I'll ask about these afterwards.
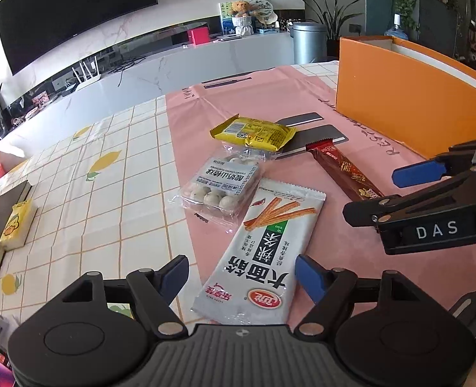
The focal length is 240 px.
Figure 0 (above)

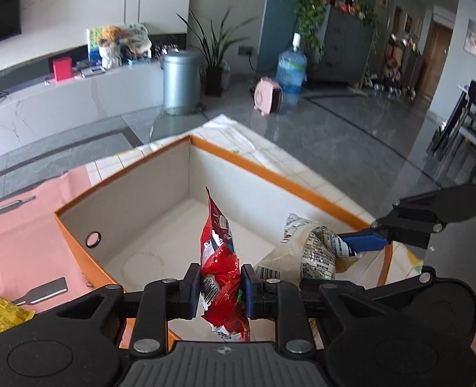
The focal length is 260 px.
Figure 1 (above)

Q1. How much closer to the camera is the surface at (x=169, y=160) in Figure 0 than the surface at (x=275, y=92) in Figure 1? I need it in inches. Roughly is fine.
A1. 54 inches

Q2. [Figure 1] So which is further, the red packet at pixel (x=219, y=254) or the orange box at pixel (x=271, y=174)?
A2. the orange box

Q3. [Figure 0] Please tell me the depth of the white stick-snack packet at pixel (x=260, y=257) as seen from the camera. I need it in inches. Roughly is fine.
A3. 7 inches

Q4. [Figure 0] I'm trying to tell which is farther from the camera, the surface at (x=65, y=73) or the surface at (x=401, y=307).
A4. the surface at (x=65, y=73)

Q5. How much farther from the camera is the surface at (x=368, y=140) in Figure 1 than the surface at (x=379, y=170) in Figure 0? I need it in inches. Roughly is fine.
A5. 61 inches

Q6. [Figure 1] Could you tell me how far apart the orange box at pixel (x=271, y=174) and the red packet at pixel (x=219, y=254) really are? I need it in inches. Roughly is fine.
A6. 7 inches

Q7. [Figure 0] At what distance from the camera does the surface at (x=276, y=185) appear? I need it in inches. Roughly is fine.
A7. 9 inches

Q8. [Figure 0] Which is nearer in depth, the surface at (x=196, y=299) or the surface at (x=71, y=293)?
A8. the surface at (x=71, y=293)

